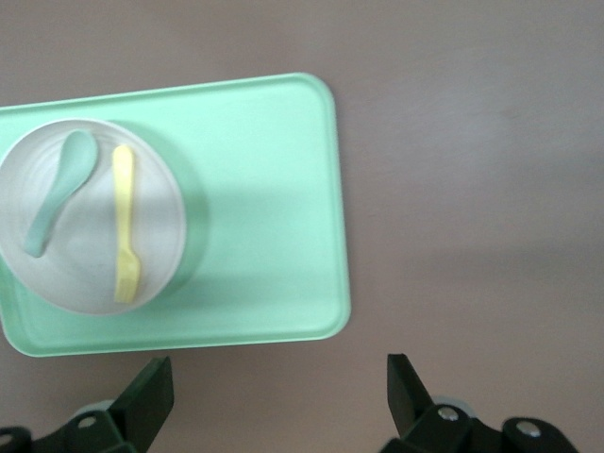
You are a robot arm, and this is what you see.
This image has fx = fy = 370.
Please report the distance between the lens and pixel column 81, row 405.
0.42 m

Please report the distance between the lens and pixel column 59, row 77.
0.37 m

Please report the distance between the lens and pixel column 301, row 75.
0.34 m

Please report the distance between the lens and pixel column 77, row 180.
0.36 m

Please report the distance between the lens and pixel column 117, row 204.
0.38 m

Please report the distance between the lens and pixel column 76, row 125.
0.35 m

Estimate the distance from the camera to pixel column 478, row 182.
0.36 m

